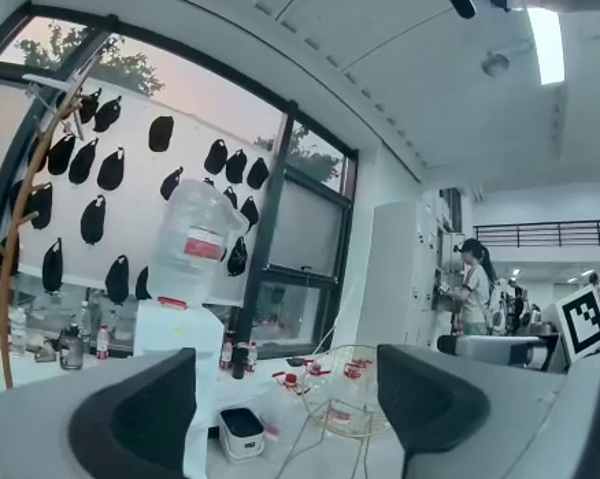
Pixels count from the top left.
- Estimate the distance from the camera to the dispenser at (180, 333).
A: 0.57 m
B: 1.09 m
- A
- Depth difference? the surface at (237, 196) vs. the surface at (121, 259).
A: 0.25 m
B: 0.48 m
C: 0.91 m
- B
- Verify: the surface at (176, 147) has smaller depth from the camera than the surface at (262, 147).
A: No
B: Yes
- B
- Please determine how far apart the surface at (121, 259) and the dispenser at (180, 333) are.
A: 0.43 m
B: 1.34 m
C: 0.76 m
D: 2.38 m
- C
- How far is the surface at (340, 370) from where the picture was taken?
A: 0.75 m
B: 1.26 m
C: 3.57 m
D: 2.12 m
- B
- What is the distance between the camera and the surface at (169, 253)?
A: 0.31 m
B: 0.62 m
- B
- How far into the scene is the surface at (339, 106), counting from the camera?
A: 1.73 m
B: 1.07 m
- A
